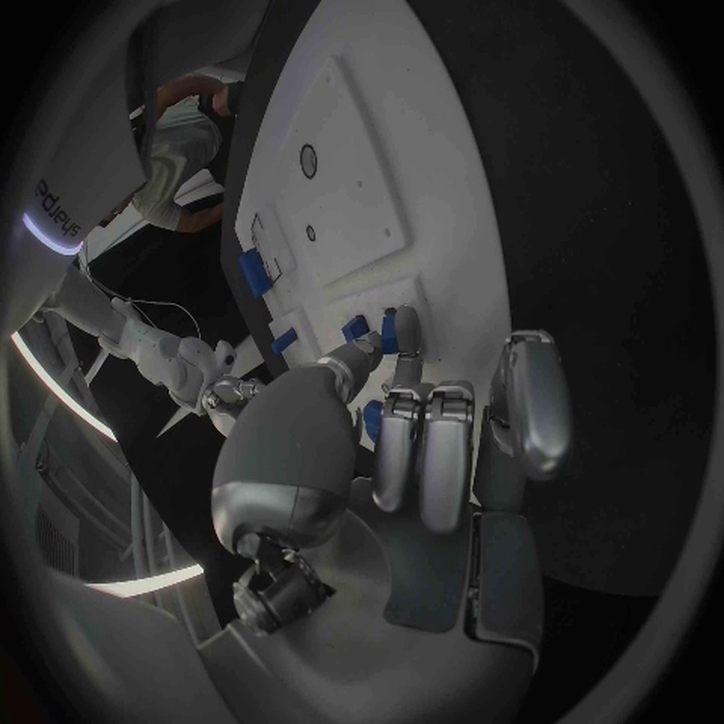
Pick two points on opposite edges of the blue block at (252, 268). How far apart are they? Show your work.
Physical size ≈ 5.8 cm
Edge pixels: (246, 252), (263, 292)
Size in pixels = √((263 - 246)² + (292 - 252)²) = 43 px
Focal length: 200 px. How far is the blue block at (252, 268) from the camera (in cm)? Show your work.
Depth = focal length · physical size / size in pixels = 200 · 5.8 / 43 = 27.0 cm
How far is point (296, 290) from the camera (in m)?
0.244
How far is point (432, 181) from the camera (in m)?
0.086
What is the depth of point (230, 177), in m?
0.253
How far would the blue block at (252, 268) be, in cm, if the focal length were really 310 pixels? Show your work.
Depth = focal length · physical size / size in pixels = 310 · 5.8 / 43 = 41.8 cm
